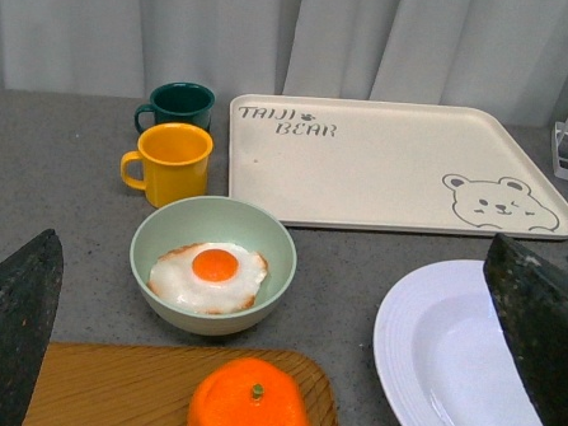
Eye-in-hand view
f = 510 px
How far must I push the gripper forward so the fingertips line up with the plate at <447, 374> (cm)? 17.3 cm
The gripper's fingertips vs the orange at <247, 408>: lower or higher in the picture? Higher
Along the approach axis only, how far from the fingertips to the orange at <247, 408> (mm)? 100 mm
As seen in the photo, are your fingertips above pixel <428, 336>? Yes
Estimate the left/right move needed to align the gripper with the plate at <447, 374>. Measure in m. Right 0.164 m
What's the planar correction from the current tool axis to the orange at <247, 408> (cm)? Right 0.4 cm / down 20.5 cm
